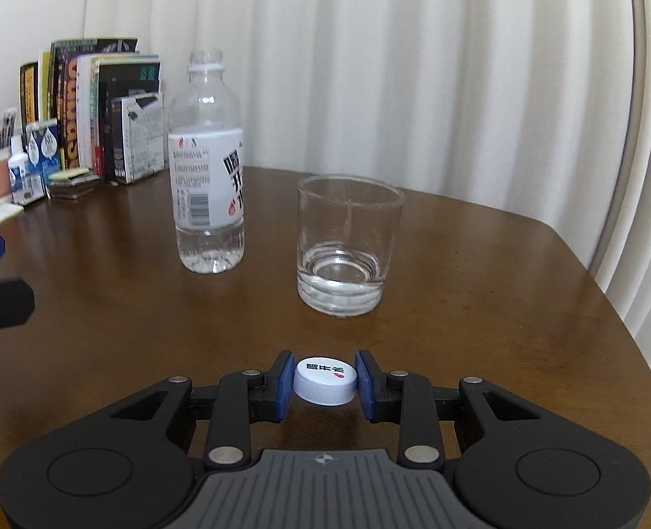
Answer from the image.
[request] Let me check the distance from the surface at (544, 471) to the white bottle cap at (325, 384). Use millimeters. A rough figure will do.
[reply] 79
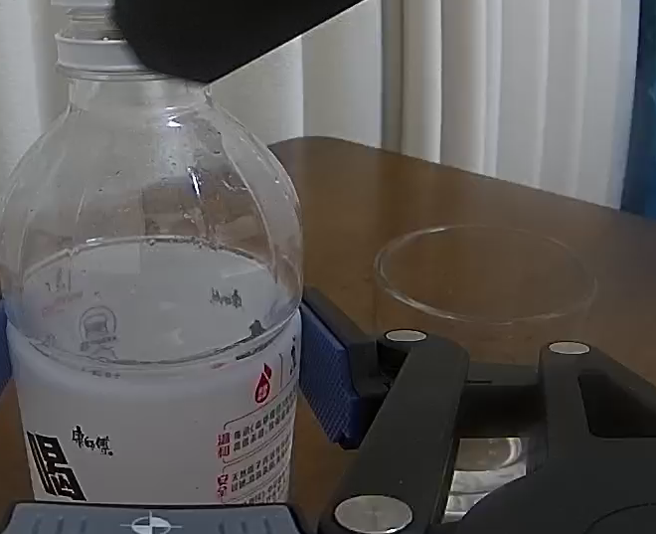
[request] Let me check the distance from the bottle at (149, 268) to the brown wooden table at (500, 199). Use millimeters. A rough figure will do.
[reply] 460
